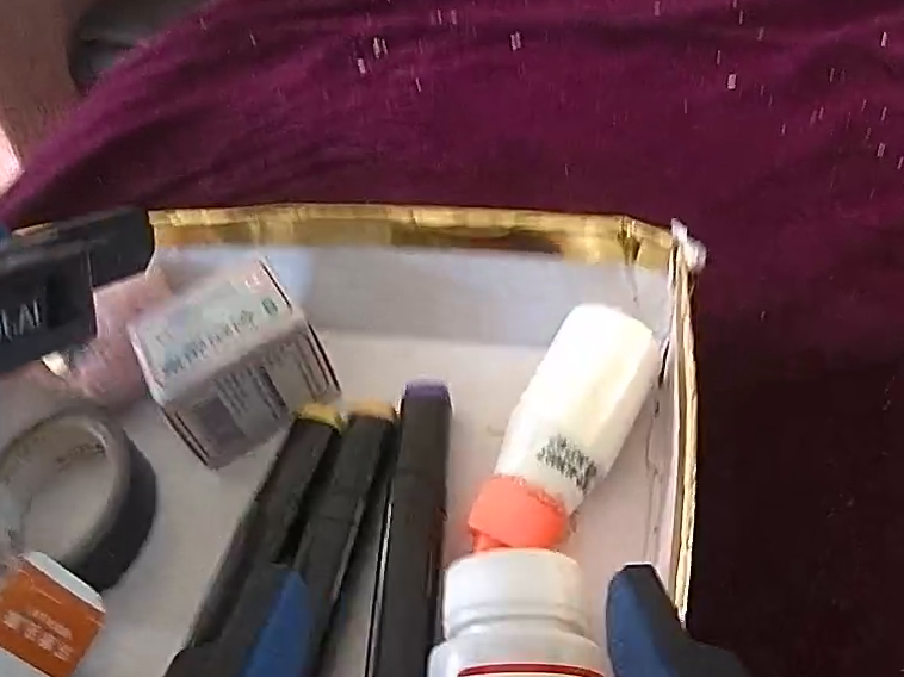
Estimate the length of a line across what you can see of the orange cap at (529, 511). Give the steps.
True size ≈ 2.1 cm
Endpoints: (468, 513), (563, 510)
Size in pixels = √((563 − 468)² + (513 − 510)²) = 95 px
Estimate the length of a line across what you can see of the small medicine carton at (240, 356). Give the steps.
True size ≈ 4.4 cm
Endpoints: (159, 404), (306, 318)
Size in pixels = √((306 − 159)² + (404 − 318)²) = 170 px
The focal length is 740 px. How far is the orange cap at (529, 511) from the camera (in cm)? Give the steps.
Depth = focal length × true size / size in pixels = 740 × 2.1 / 95 = 16.4 cm
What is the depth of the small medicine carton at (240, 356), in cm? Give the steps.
Depth = focal length × true size / size in pixels = 740 × 4.4 / 170 = 19.2 cm
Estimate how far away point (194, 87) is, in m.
0.34
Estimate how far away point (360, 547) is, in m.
0.18
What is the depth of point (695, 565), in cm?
16.7
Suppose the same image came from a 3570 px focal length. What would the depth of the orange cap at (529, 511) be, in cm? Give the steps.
Depth = focal length × true size / size in pixels = 3570 × 2.1 / 95 = 78.9 cm
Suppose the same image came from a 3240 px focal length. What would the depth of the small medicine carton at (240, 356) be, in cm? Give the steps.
Depth = focal length × true size / size in pixels = 3240 × 4.4 / 170 = 83.9 cm
